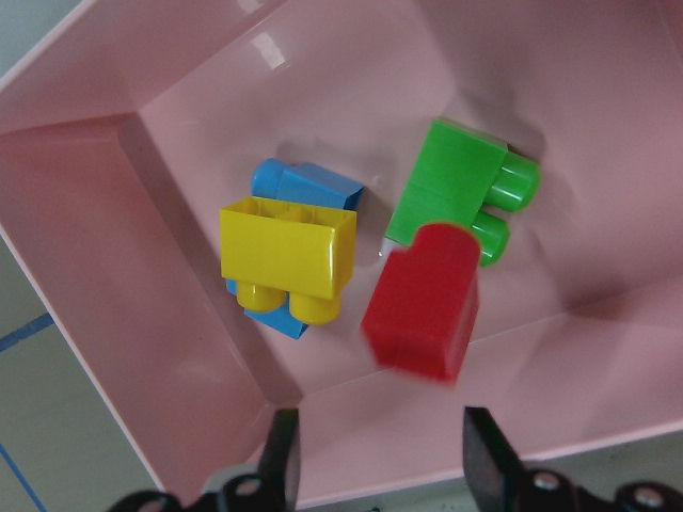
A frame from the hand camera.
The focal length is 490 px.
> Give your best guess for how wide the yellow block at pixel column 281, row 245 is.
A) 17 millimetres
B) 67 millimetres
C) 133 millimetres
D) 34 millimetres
B)
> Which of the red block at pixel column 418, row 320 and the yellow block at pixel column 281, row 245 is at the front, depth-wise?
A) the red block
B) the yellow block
A)
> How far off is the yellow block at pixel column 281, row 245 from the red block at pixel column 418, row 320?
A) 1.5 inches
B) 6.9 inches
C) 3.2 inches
C)
